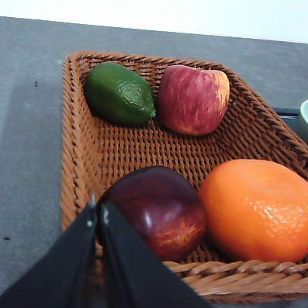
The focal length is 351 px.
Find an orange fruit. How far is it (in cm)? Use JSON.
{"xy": [260, 210], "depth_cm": 21.1}
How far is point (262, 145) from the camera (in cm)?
31.8
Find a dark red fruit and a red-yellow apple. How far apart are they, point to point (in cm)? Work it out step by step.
Dark red fruit: at (156, 211), depth ≈ 19.8 cm
Red-yellow apple: at (193, 98), depth ≈ 33.5 cm
Gap across the image ≈ 9.4 cm
Depth gap = 33.5 − 19.8 = 13.7 cm
Straight-line distance = √(gap across the image² + depth gap²) = √(9.4² + 13.7²) = 16.6 cm
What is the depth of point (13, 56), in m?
0.529
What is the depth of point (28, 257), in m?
0.242
